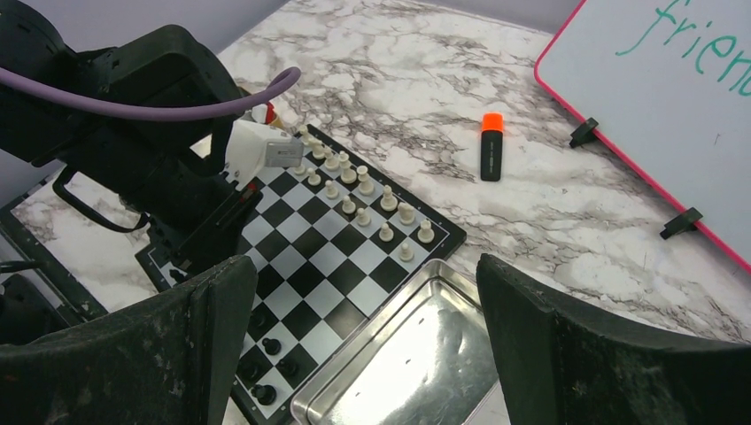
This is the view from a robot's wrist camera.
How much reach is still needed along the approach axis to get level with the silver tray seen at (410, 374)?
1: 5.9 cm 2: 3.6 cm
2
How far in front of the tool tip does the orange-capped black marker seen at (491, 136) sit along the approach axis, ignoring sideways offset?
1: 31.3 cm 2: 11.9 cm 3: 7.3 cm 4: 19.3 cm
1
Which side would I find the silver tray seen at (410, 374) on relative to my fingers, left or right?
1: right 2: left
1
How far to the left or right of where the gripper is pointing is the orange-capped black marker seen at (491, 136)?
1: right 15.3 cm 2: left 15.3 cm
1
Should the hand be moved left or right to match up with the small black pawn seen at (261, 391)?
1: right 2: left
2
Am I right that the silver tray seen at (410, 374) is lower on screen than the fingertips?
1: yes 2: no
1
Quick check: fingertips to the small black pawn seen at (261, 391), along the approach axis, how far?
1.7 cm.
